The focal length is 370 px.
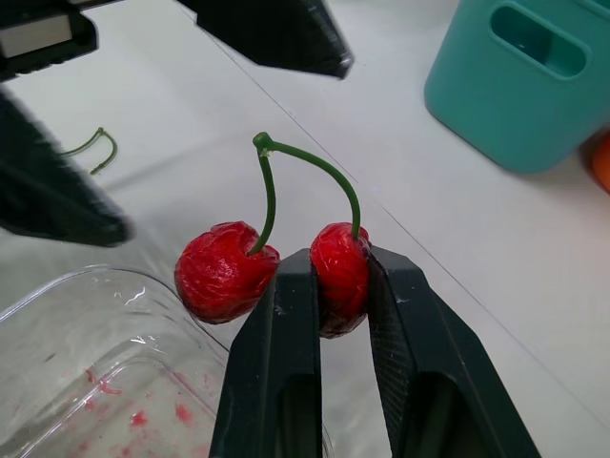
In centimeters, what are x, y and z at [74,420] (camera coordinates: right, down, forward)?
(-11.9, 9.9, 19.1)

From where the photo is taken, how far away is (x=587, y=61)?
255mm

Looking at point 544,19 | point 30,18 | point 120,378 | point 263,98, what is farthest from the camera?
point 263,98

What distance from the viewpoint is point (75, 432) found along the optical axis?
188 mm

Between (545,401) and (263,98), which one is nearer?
(545,401)

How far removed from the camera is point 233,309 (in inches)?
3.55

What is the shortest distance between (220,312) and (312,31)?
0.073 metres

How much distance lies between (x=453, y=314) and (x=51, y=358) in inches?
8.73

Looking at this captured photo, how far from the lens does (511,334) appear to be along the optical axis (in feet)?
0.842

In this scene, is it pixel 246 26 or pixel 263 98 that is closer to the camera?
pixel 246 26

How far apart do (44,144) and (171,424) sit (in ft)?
0.578

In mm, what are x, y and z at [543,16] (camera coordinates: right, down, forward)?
(168, -149, 259)

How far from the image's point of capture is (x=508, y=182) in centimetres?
34.0

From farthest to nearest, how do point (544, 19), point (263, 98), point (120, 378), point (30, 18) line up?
point (263, 98)
point (544, 19)
point (120, 378)
point (30, 18)

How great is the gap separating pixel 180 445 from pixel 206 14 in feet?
0.650

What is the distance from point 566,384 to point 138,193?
1.054 feet

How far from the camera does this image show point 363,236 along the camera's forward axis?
9.6 cm

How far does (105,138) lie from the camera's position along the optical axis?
0.943 feet

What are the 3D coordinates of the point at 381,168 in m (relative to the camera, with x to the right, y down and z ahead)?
(0.066, -0.052, 0.322)

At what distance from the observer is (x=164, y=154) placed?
0.289 meters

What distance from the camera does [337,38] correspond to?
0.303 feet

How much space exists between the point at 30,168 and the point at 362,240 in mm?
71

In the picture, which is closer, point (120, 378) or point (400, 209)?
point (120, 378)
